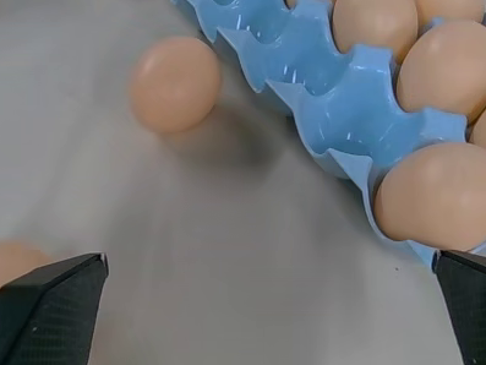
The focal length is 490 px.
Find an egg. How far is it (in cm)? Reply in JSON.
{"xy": [444, 199], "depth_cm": 16.8}
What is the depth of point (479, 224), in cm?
16.3
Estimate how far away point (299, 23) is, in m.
0.235
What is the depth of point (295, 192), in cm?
20.7
